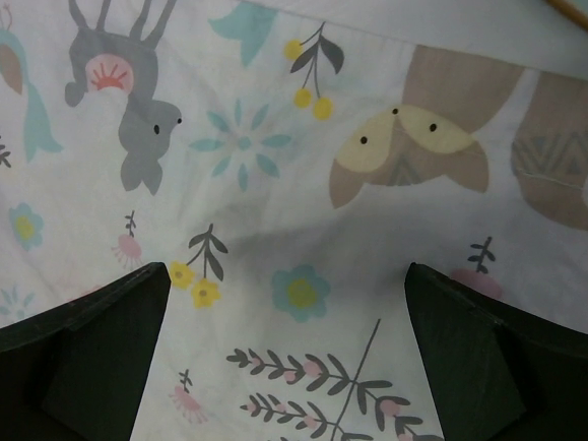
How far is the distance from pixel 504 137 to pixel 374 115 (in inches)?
1.67

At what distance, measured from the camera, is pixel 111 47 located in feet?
0.575

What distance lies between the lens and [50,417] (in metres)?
0.076

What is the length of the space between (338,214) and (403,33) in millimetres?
67

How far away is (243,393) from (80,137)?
145 millimetres

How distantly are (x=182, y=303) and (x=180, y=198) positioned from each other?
5.0 cm

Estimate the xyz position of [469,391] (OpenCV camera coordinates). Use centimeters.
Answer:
(4.3, 4.1, 9.8)

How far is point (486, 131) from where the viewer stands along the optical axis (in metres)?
0.130

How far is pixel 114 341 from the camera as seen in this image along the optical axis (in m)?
0.104

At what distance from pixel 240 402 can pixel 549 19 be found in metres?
0.190

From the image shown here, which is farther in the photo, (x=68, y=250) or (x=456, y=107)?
(x=68, y=250)

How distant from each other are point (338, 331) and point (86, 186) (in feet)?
0.459

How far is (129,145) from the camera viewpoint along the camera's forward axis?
18.2 centimetres

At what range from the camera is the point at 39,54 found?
19.0cm

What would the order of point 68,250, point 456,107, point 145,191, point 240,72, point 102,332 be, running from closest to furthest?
point 102,332 → point 456,107 → point 240,72 → point 145,191 → point 68,250

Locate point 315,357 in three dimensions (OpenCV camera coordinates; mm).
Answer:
(9, 57, 169)

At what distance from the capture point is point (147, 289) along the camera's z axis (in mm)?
128

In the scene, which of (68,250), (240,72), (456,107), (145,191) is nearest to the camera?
(456,107)

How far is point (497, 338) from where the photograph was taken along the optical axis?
84mm

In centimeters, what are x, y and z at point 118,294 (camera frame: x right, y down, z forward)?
(-4.8, 2.0, 10.8)

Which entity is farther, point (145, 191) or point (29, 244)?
point (29, 244)

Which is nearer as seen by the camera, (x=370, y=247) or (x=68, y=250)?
(x=370, y=247)

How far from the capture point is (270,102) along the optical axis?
15.4 centimetres
